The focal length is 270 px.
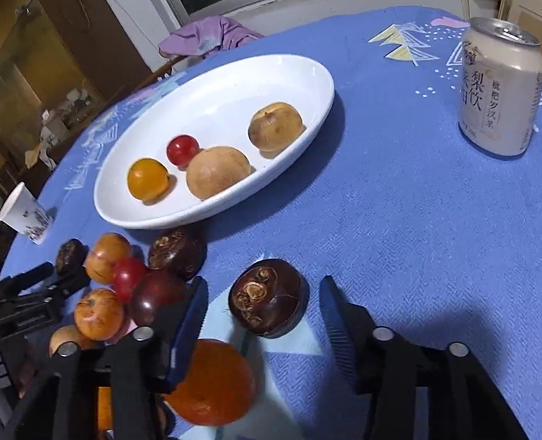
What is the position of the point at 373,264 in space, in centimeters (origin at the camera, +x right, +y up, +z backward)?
(5.6, -2.5, -13.9)

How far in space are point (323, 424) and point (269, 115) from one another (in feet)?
0.64

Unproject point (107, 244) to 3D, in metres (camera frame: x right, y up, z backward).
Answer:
(-0.122, -0.019, -0.175)

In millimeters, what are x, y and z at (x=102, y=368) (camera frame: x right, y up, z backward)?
(-51, -46, -61)

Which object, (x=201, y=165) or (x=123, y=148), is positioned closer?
(x=201, y=165)

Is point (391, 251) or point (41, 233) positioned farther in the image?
point (41, 233)

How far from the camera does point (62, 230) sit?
297 millimetres

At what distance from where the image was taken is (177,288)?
0.468 ft

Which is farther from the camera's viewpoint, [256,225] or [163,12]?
[163,12]

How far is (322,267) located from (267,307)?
0.140 ft

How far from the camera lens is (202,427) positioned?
0.11 m

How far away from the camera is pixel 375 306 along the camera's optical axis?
125 millimetres

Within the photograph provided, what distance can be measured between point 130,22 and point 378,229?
1552mm

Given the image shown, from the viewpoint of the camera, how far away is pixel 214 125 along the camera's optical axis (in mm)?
276

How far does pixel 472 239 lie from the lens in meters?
0.12

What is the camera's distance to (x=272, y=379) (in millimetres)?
120

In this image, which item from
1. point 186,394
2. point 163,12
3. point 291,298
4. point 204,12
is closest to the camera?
point 186,394

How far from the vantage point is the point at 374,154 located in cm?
18.4

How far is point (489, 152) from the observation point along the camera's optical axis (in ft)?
0.48

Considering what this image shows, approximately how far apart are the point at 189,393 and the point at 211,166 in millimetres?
135

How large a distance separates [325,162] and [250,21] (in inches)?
48.98

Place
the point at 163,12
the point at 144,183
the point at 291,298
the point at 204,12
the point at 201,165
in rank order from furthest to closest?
the point at 204,12, the point at 163,12, the point at 144,183, the point at 201,165, the point at 291,298

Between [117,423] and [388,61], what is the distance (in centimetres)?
35.5
